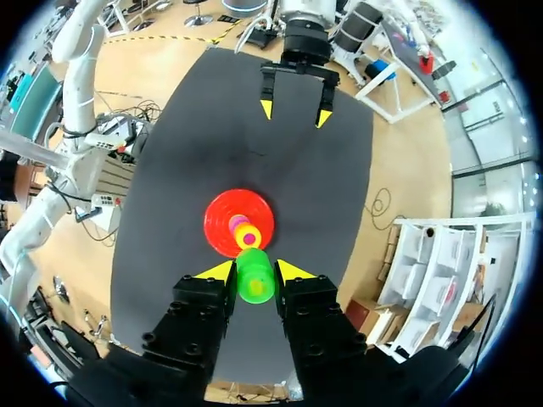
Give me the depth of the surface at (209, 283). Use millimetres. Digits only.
85

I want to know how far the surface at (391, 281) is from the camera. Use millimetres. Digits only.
1151

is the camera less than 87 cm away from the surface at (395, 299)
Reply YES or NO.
NO

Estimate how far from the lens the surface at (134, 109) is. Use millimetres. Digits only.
1116

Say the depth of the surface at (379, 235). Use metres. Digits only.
1.287

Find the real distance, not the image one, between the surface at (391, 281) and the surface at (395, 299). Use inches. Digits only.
9.9

